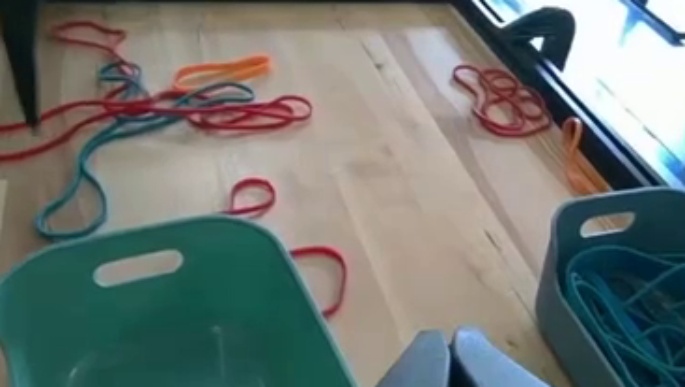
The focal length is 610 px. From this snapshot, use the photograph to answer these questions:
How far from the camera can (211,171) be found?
368 millimetres

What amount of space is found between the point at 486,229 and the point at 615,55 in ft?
8.576

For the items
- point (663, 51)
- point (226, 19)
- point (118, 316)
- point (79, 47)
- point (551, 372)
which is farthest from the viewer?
point (663, 51)

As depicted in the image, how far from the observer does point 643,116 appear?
224.9 cm

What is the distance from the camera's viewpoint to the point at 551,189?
0.387 meters

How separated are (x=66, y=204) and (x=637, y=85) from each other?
2543 millimetres

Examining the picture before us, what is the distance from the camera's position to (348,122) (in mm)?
421

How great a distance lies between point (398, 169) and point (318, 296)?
119 millimetres

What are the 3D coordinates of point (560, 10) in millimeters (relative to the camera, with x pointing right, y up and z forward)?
(186, 154, 515)

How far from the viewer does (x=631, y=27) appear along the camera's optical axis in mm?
2886

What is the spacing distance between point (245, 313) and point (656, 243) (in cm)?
21.3

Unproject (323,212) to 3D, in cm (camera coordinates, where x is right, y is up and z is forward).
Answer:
(-1.0, -1.1, 35.0)

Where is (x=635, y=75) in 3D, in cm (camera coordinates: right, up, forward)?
(123.0, 49.4, 249.4)

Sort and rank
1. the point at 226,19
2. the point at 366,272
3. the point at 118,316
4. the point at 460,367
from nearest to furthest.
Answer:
the point at 460,367 → the point at 118,316 → the point at 366,272 → the point at 226,19

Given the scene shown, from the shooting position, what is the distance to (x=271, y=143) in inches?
15.56

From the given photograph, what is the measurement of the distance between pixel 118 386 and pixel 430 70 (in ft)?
1.120

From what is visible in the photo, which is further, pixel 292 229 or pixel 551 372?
pixel 292 229

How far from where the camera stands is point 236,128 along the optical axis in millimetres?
402

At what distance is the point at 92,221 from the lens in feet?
1.074

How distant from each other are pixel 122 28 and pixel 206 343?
0.306 m

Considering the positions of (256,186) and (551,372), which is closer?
(551,372)

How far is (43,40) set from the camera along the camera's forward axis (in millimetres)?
460
